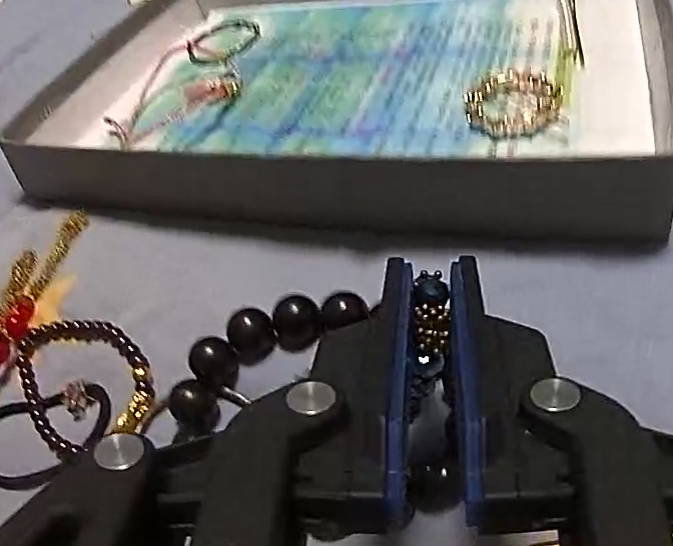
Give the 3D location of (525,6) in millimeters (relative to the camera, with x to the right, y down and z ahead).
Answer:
(98, -138, 289)

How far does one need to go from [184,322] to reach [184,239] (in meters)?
0.039

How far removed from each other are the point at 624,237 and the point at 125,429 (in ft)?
0.546

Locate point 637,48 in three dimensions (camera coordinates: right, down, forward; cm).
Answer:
(13.6, -9.8, 24.1)

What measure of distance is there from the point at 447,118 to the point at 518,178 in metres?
0.082

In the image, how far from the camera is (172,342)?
20.4 cm

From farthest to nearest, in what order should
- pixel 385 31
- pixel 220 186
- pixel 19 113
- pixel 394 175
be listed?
pixel 385 31
pixel 19 113
pixel 220 186
pixel 394 175

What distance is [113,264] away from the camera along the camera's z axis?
236 millimetres

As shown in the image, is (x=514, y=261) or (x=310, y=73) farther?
(x=310, y=73)

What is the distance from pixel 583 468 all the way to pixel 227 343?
133 millimetres

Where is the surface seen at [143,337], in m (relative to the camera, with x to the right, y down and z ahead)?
(-0.067, 0.025, 0.209)

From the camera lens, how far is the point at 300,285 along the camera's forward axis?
206 millimetres

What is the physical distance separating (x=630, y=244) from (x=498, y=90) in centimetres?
10.3

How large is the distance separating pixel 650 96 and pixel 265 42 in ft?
0.709

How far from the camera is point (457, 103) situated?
0.250 m

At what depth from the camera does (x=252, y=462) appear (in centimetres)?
7.5

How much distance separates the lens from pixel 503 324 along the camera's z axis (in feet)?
0.333

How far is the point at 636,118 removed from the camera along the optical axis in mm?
212

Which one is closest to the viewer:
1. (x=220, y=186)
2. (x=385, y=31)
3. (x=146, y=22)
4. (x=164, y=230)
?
(x=220, y=186)

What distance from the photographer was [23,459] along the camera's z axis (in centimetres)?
19.4

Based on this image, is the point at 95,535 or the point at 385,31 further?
the point at 385,31

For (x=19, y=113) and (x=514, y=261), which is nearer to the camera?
(x=514, y=261)

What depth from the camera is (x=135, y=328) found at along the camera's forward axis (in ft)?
0.697
